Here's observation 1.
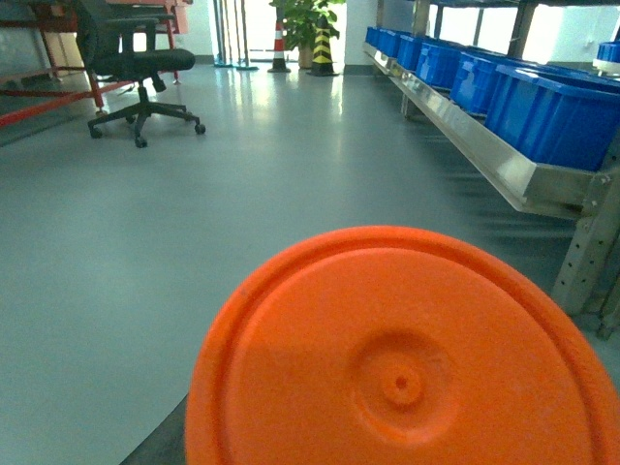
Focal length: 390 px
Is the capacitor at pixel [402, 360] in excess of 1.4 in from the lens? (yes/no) Yes
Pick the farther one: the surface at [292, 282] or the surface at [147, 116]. The surface at [147, 116] is farther.
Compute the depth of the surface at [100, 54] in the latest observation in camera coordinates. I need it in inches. Somewhere near 78.1 in.
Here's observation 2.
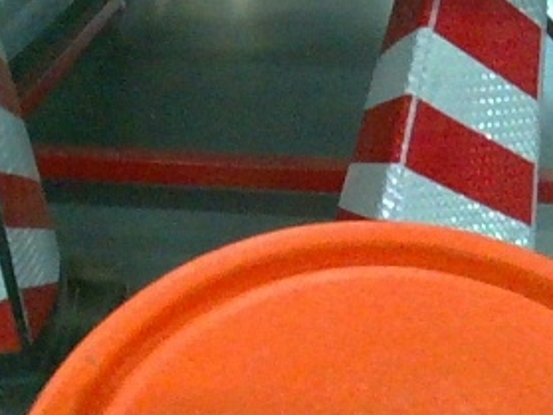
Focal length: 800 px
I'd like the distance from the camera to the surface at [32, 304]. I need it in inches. Around 33.6 in.
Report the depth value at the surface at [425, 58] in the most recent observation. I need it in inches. Depth: 30.0 in.
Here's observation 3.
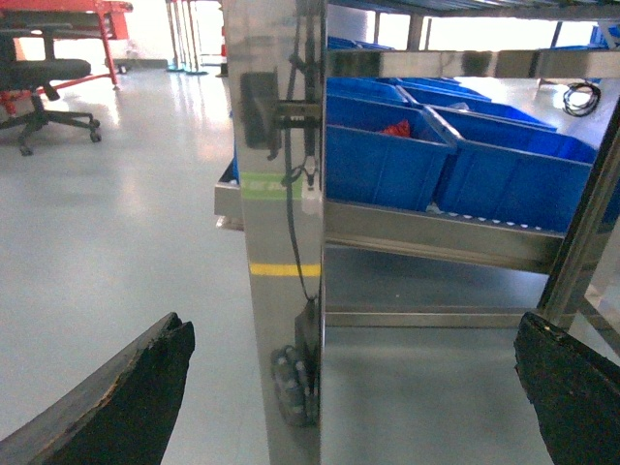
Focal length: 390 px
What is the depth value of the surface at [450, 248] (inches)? It's 35.4 in away.
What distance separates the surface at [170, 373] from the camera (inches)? Approximately 3.5 in.
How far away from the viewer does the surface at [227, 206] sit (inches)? I'd estimate 33.5 in.
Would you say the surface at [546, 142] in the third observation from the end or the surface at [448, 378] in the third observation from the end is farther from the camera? It would be the surface at [546, 142] in the third observation from the end.
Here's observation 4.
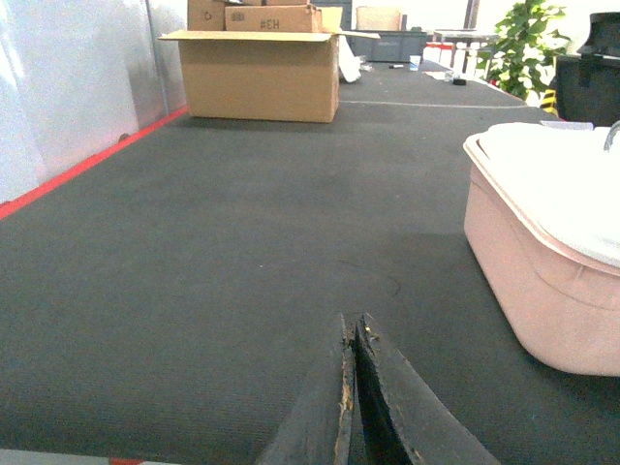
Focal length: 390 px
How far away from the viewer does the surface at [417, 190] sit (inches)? I'd say 29.5 in.
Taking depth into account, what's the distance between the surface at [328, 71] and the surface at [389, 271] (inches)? They're about 31.4 in apart.
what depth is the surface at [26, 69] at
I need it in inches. Depth: 29.1 in.
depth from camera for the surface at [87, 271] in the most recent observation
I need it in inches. 20.0 in, roughly.
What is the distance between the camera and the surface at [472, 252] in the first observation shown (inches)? Somewhere near 3.4 in.
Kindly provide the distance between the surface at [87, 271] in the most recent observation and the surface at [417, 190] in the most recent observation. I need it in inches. Roughly 22.3 in in a straight line.
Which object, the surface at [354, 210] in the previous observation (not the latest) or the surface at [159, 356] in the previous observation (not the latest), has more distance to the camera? The more distant is the surface at [354, 210] in the previous observation (not the latest).
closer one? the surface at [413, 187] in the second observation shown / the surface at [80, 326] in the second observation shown The surface at [413, 187] in the second observation shown, by the look of it.
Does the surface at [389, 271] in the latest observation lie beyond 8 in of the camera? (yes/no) Yes
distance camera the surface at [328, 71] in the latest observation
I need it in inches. Roughly 43.6 in.
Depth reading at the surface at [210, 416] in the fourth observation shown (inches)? Depth: 13.4 in.
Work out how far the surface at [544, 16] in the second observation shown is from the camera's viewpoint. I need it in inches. The surface at [544, 16] in the second observation shown sits about 30.1 in away.
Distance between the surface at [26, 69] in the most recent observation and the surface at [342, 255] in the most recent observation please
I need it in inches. Just about 27.9 in.
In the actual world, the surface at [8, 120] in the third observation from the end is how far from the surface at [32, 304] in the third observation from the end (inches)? approx 7.9 in
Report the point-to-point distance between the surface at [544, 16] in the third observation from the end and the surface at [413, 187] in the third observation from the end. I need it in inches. Somewhere around 7.8 in.
